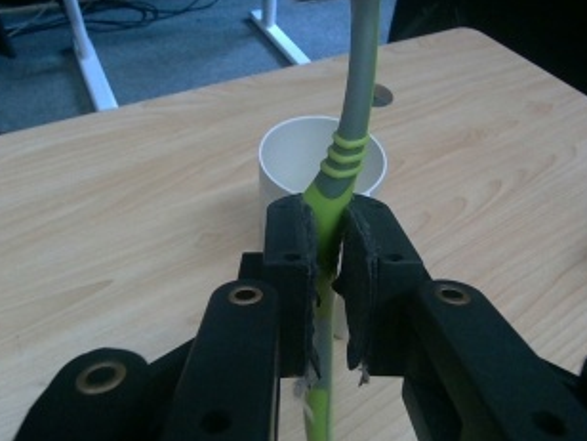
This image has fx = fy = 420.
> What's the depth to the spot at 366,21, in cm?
roughly 8.4cm
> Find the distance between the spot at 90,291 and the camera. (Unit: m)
roughly 0.280m
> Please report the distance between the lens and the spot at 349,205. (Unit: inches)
roughly 4.1in
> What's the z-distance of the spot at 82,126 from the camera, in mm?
roughly 385mm
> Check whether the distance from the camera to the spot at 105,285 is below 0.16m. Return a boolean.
false
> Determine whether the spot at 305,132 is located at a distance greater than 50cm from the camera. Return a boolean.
false
